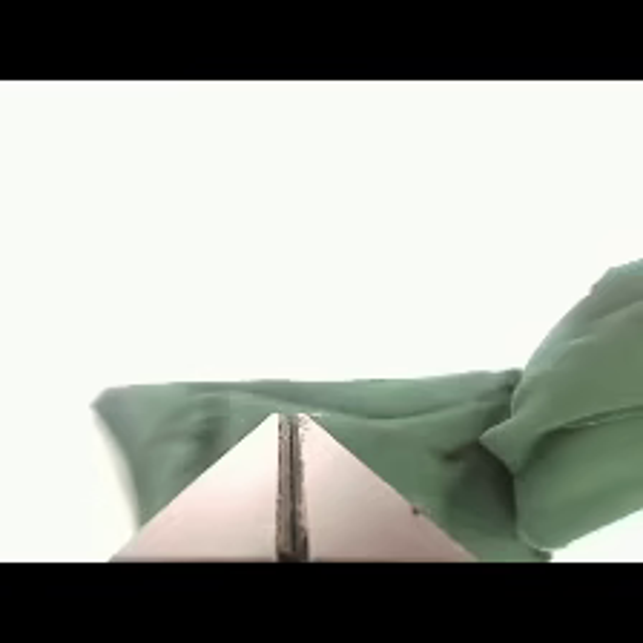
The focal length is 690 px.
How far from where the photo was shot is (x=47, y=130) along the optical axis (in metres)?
0.448

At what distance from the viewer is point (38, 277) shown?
428mm

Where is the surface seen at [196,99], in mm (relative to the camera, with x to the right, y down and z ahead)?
(-75, -170, 500)

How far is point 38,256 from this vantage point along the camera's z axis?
431 mm

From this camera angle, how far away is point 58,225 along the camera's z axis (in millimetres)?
441

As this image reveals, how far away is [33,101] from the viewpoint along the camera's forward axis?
447 mm

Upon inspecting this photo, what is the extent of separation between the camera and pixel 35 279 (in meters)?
0.427

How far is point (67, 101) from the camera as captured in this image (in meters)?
0.457

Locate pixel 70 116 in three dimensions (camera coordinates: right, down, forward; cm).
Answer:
(-15.2, -14.4, 45.7)

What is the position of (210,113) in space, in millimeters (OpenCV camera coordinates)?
(-65, -161, 505)

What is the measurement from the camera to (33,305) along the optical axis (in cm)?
42.3

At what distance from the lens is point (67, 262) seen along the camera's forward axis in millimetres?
438
